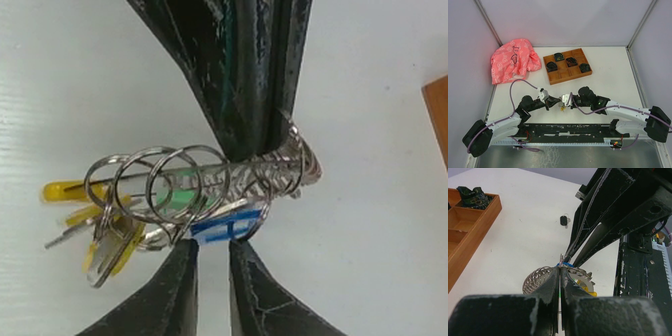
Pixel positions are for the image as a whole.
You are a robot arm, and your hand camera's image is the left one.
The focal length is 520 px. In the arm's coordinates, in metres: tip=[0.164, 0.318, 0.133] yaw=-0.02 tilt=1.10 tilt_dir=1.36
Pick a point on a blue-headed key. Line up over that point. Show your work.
Blue-headed key: at (229, 225)
Going straight down, the gripper lands at: (214, 248)
Gap right in the picture ≈ -0.001 m
Gap up in the picture ≈ 0.005 m
Picture right, in the arm's axes = (cos(yaw), sin(yaw)) = (cos(-0.02), sin(-0.02)) = (1.000, -0.020)
Picture up, in the arm's axes = (-sin(yaw), cos(yaw)) = (0.020, 1.000)
Move = gap right × picture right + gap up × picture up = -0.001 × (1.000, -0.020) + 0.005 × (0.020, 1.000) = (-0.001, 0.005) m
New position = tip + move = (0.164, 0.318) + (-0.001, 0.005) = (0.163, 0.323) m
Distance to move = √((-0.001)² + 0.005²) = 0.005 m
Lined up to begin with (within 0.02 m)? 0.005 < 0.02, so yes
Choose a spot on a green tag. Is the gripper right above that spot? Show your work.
Green tag: at (181, 196)
Going straight down, the gripper lands at: (214, 248)
Gap right in the picture ≈ -0.014 m
Gap up in the picture ≈ 0.012 m
Picture right, in the arm's axes = (cos(yaw), sin(yaw)) = (cos(-0.02), sin(-0.02)) = (1.000, -0.020)
Picture up, in the arm's axes = (-sin(yaw), cos(yaw)) = (0.020, 1.000)
Move = gap right × picture right + gap up × picture up = -0.014 × (1.000, -0.020) + 0.012 × (0.020, 1.000) = (-0.014, 0.012) m
New position = tip + move = (0.164, 0.318) + (-0.014, 0.012) = (0.150, 0.330) m
Distance to move = √((-0.014)² + 0.012²) = 0.018 m
Lined up (within 0.02 m)? 0.018 < 0.02, so yes
